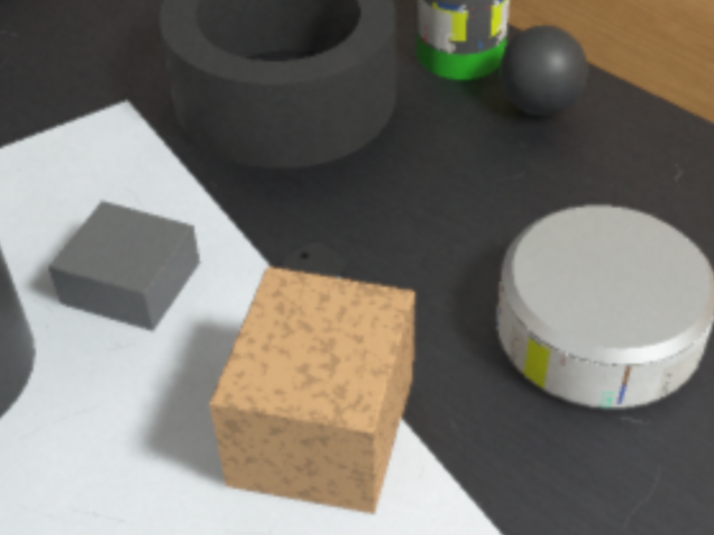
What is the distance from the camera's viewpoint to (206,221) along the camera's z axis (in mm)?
510

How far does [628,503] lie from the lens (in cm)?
40.5

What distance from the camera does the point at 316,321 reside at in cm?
40.0

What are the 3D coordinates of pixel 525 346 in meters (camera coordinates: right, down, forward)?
(0.065, 0.030, 0.431)

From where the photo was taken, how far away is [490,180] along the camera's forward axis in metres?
0.53

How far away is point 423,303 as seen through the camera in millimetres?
475

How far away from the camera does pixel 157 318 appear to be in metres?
0.47

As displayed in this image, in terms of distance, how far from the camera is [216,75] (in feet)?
1.66

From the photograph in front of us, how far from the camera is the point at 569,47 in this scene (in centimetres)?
53.2

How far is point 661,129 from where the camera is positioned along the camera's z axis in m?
0.55
